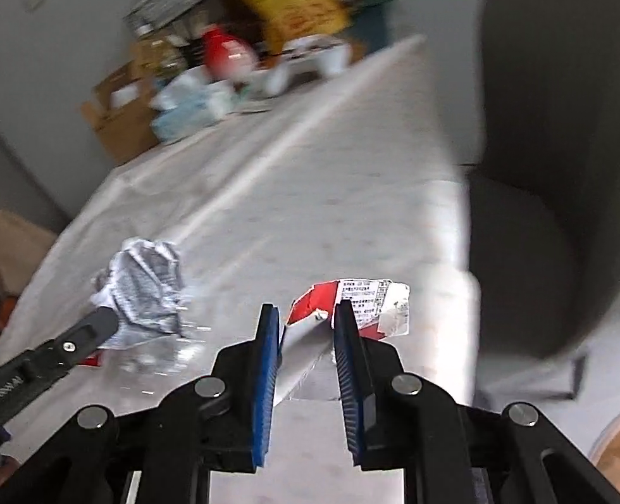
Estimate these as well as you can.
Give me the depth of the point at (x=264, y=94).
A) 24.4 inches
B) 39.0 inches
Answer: A) 24.4 inches
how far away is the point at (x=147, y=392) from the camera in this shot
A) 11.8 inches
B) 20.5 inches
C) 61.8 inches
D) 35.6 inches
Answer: A) 11.8 inches
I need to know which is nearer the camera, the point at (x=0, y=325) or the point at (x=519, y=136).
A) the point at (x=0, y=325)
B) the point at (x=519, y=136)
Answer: B) the point at (x=519, y=136)
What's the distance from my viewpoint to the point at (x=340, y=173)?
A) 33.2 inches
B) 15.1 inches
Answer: B) 15.1 inches
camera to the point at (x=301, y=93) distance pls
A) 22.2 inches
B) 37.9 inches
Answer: A) 22.2 inches
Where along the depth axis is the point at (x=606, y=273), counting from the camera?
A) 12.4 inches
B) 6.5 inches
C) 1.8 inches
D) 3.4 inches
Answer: A) 12.4 inches
